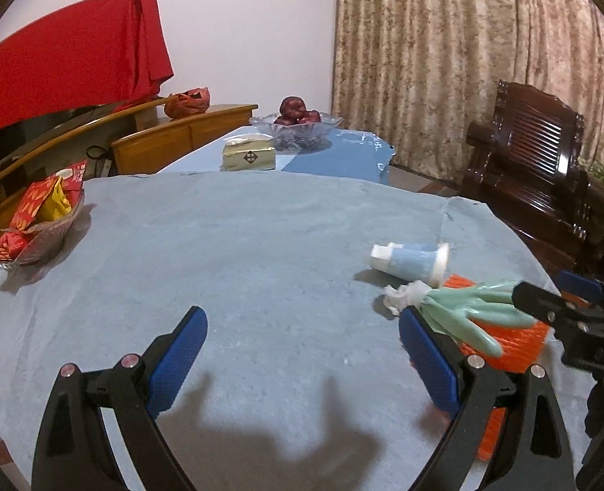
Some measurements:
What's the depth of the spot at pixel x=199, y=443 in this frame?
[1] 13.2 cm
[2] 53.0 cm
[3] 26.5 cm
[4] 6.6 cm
1
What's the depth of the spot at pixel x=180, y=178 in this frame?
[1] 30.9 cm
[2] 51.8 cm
2
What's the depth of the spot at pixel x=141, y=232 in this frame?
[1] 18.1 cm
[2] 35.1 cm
2
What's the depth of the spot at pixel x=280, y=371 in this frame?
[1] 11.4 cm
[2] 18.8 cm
2
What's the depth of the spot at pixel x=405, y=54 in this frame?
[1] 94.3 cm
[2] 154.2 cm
2
